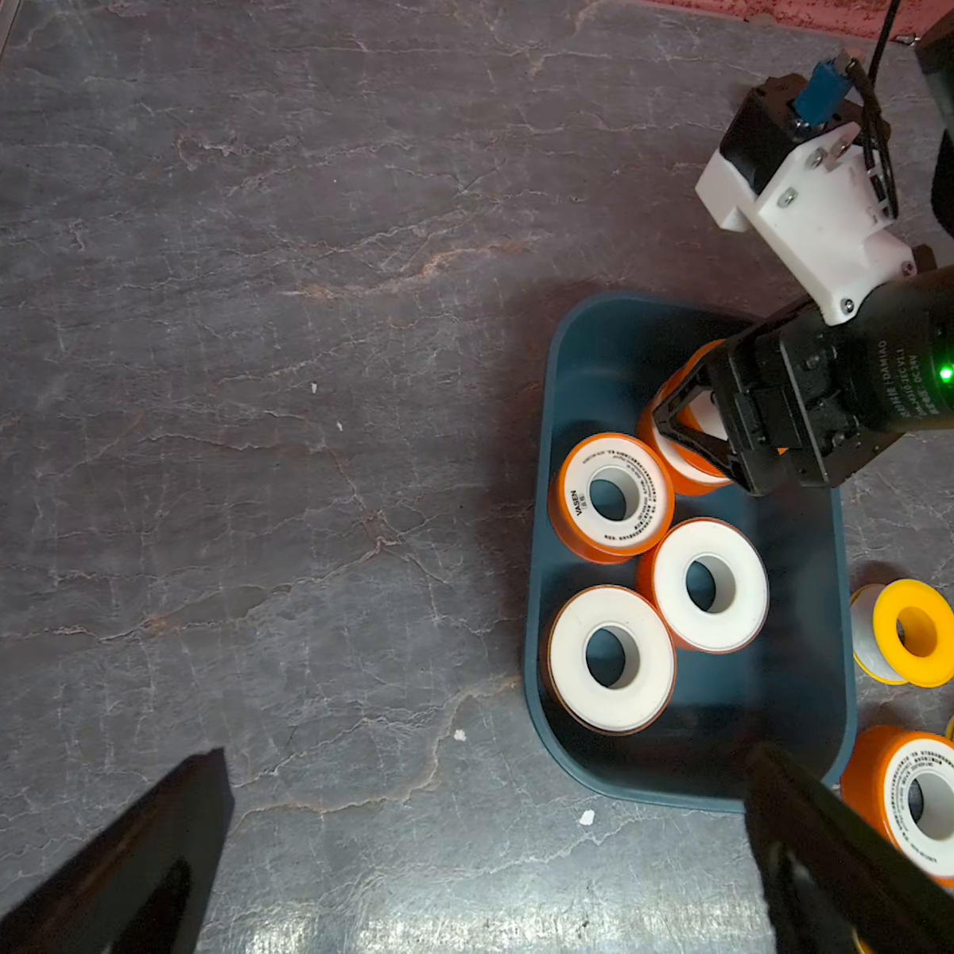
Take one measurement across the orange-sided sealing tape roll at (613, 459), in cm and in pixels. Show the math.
Actual size ~ 6.9 cm
Edge pixels: (581, 443), (637, 555)
Apparent size = sqrt((637 - 581)**2 + (555 - 443)**2) = 125 px
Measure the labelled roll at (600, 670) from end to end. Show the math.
Actual size ~ 6.9 cm
Edge pixels: (565, 706), (657, 614)
Apparent size = sqrt((657 - 565)**2 + (706 - 614)**2) = 130 px
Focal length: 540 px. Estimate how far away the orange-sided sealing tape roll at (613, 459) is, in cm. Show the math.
Depth = focal length * actual size / apparent size = 540 * 6.9 / 125 = 29.8 cm
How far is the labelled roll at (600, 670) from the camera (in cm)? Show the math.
Depth = focal length * actual size / apparent size = 540 * 6.9 / 130 = 28.7 cm
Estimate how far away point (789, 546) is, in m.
0.310
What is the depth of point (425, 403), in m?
0.344
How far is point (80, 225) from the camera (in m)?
0.347
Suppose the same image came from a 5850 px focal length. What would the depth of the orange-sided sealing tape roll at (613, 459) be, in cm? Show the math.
Depth = focal length * actual size / apparent size = 5850 * 6.9 / 125 = 322.9 cm
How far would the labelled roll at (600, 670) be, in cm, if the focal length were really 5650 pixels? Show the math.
Depth = focal length * actual size / apparent size = 5650 * 6.9 / 130 = 299.9 cm
